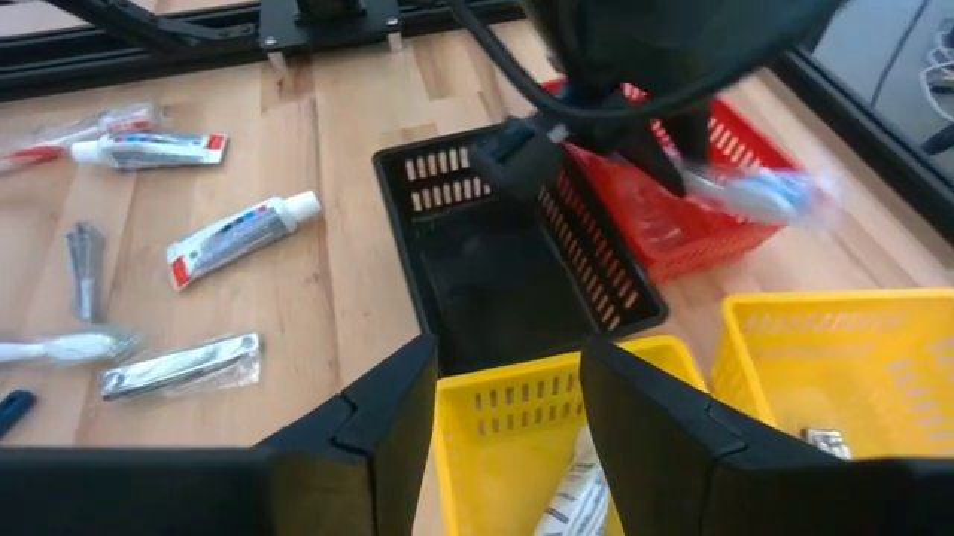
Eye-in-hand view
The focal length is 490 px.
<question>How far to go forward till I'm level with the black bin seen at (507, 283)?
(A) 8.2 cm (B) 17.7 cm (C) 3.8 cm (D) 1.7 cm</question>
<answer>B</answer>
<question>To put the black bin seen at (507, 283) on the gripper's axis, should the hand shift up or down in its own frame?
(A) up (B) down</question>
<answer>B</answer>
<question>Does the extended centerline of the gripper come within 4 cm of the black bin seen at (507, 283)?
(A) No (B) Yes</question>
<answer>A</answer>
